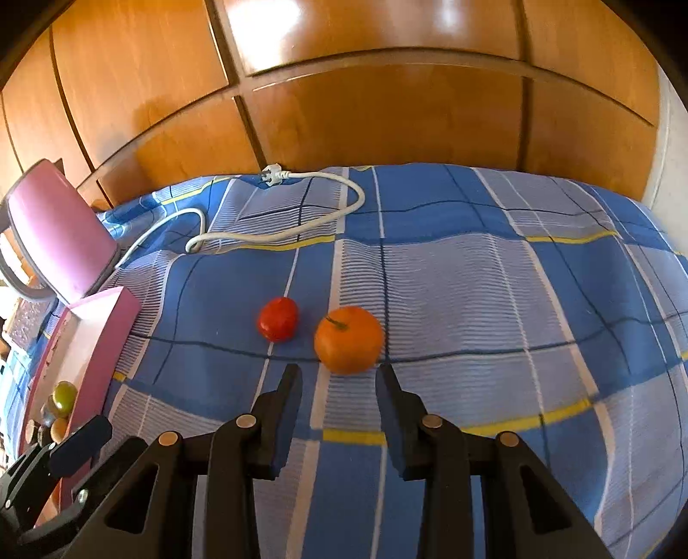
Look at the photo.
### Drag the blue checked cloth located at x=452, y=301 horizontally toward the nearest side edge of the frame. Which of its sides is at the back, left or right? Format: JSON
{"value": "left"}

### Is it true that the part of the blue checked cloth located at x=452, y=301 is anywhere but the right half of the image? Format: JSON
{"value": "no"}

